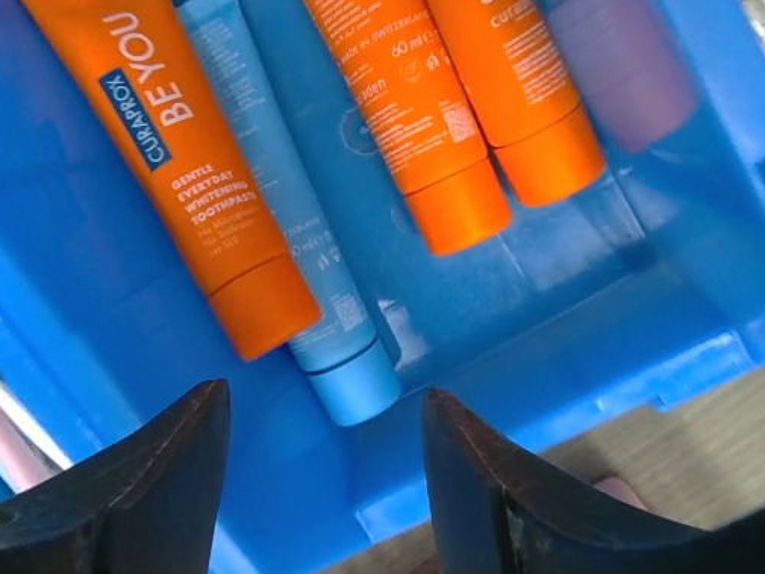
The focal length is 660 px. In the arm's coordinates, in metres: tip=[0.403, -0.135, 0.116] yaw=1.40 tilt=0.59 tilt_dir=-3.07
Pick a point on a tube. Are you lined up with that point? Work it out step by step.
Tube: pixel (100, 8)
Going straight down, the gripper lands at: (362, 302)
Offset right in the picture ≈ -0.078 m
Offset up in the picture ≈ 0.092 m
Picture right, in the arm's axes = (cos(yaw), sin(yaw)) = (cos(1.40), sin(1.40)) = (0.170, 0.985)
Picture up, in the arm's axes = (-sin(yaw), cos(yaw)) = (-0.985, 0.170)
Move = offset right × picture right + offset up × picture up = -0.078 × (0.170, 0.985) + 0.092 × (-0.985, 0.170) = (-0.104, -0.061) m
Goal = tip + move = (0.403, -0.135) + (-0.104, -0.061) = (0.299, -0.196) m
Distance to move = √((-0.104)² + (-0.061)²) = 0.121 m
Lined up (within 0.02 m)? 0.121 ≥ 0.02, so no
